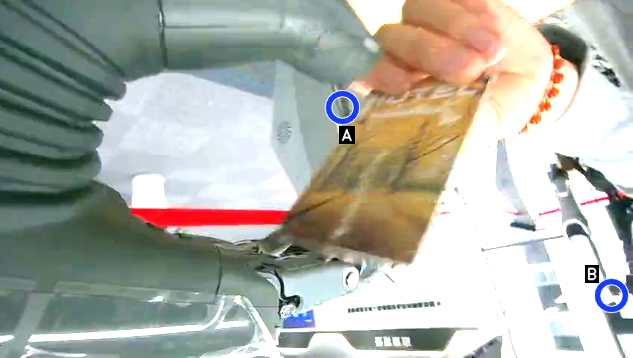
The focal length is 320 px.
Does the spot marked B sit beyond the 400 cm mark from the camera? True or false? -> false
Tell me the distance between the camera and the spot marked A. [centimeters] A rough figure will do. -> around 173 cm
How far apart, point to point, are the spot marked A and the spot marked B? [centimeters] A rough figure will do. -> around 154 cm
